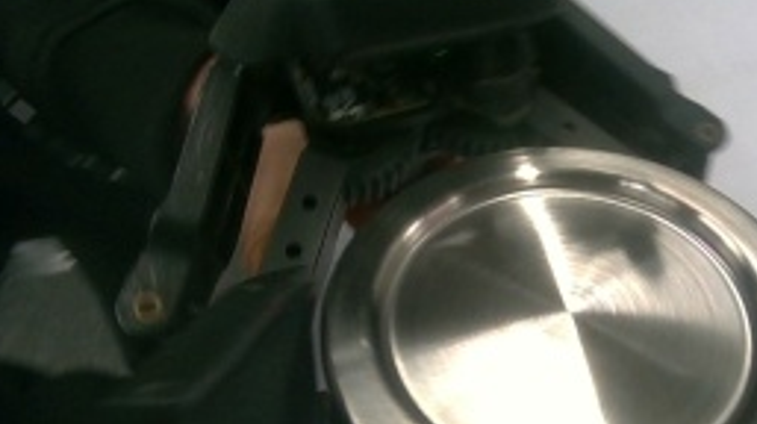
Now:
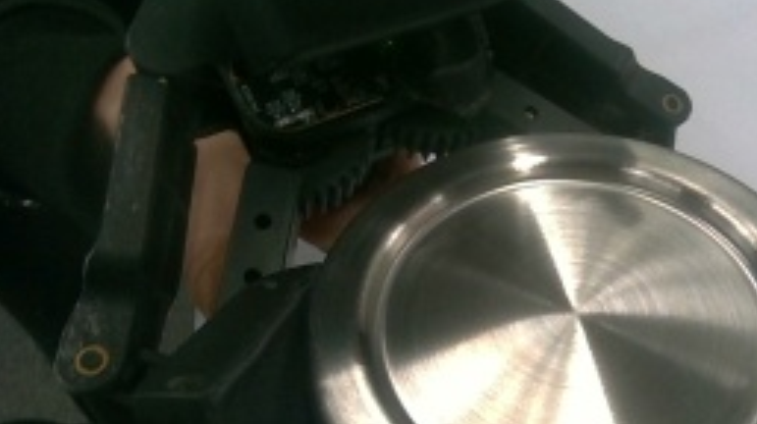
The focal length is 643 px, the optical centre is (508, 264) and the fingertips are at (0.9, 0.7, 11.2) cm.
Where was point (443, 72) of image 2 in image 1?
[486, 83]
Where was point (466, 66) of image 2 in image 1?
[509, 79]
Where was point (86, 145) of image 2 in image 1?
[176, 129]
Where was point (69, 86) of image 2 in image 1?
[166, 74]
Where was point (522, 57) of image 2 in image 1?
[568, 76]
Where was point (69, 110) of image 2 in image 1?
[164, 94]
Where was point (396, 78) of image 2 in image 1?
[442, 84]
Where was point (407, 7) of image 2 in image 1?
[452, 19]
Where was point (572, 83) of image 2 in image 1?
[614, 105]
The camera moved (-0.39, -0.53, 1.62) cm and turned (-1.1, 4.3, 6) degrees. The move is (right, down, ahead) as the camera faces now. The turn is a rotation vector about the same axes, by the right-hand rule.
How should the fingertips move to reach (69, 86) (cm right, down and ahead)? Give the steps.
In image 1: (166, 74)
Lens distortion: small, but the shift is too small to rely on once the turn is undone
Depth ≈ 18.3 cm
Right of the camera ≈ -12.7 cm
Down from the camera ≈ -5.1 cm
Offset = (right, down, depth) - fingertips = (-12.7, -5.1, 18.3) - (0.9, 0.7, 11.2) = (-13.6, -5.8, 7.1) cm
Between the fingers? no
